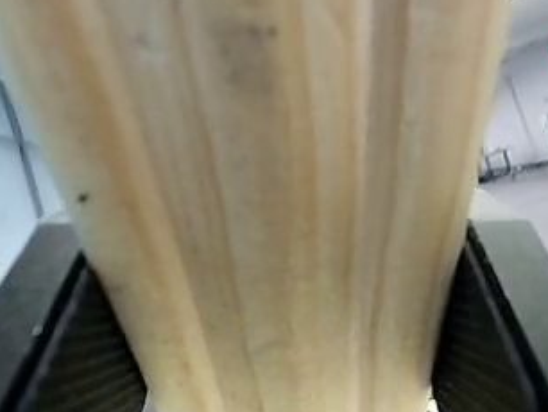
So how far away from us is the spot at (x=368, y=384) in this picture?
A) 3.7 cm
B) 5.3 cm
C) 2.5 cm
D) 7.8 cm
D
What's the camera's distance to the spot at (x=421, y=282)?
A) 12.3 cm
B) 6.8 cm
B
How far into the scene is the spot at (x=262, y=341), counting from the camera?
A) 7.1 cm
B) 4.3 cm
A
